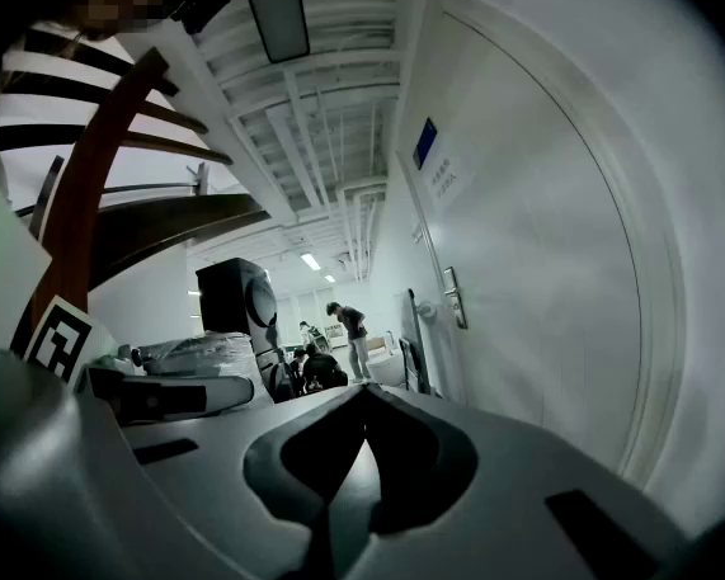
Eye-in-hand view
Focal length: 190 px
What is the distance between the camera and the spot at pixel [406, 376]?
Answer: 1.75 m.
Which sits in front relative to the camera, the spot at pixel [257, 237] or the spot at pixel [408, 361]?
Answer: The spot at pixel [408, 361].
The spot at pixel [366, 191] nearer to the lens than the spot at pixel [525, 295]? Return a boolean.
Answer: False
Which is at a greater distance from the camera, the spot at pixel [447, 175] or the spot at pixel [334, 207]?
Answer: The spot at pixel [334, 207].
